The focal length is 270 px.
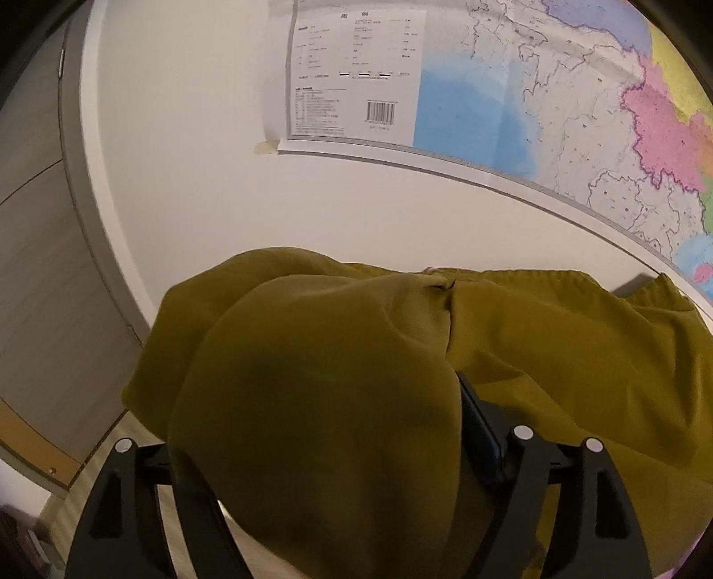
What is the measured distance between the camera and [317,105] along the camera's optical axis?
0.739ft

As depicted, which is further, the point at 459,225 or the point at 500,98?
the point at 459,225

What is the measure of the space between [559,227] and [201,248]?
0.548 meters

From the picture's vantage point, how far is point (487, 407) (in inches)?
3.22

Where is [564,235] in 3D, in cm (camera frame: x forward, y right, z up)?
(19.3, 19.1, 6.4)

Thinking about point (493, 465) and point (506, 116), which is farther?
point (506, 116)

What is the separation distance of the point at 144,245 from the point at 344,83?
710 millimetres

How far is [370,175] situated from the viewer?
25.2 cm

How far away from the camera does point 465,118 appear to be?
0.180 m

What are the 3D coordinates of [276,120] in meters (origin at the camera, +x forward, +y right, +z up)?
(0.253, -0.091, 0.211)

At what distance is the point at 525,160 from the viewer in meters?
0.177

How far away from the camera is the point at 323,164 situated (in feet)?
0.870

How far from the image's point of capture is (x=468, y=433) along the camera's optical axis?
8.0 centimetres

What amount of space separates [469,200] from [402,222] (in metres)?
0.072

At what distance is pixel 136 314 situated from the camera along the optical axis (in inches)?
32.51

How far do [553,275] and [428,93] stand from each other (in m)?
0.195
